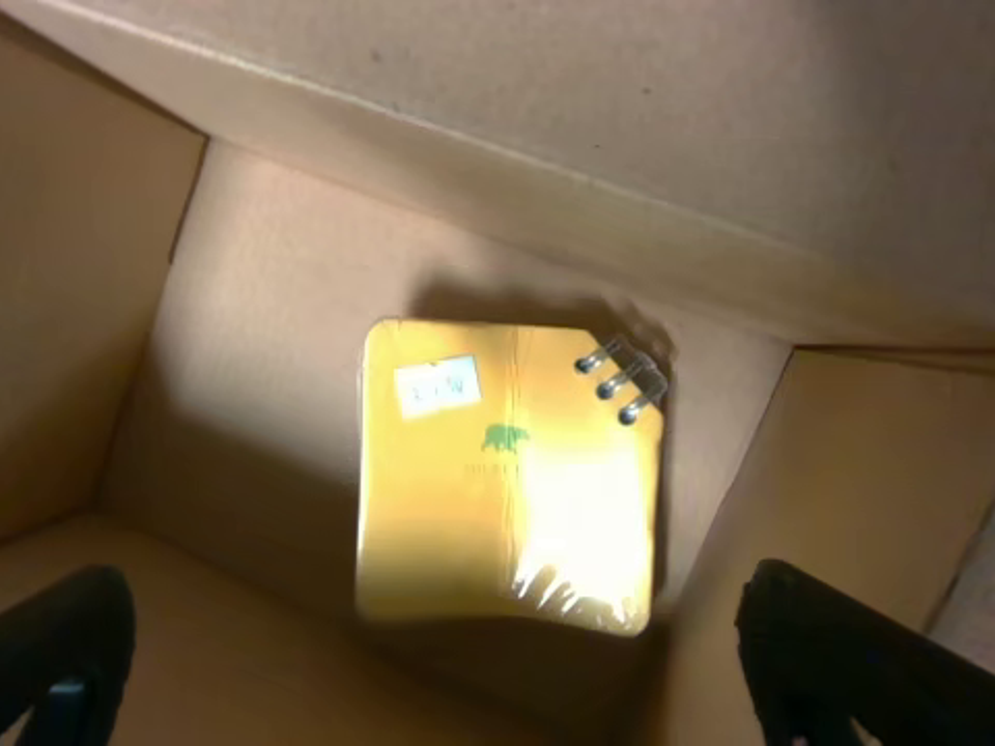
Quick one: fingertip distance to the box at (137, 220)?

roughly 6 in

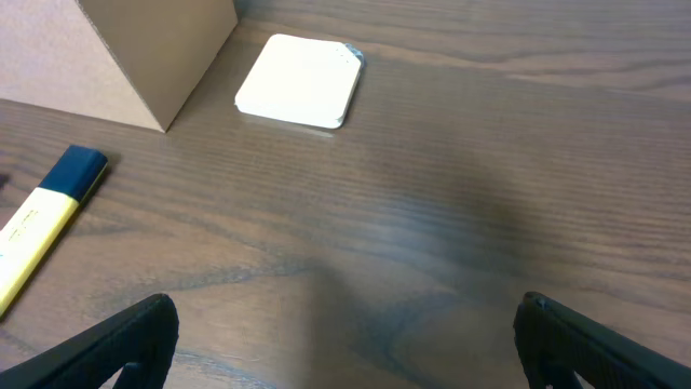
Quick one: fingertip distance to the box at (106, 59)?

roughly 8 in

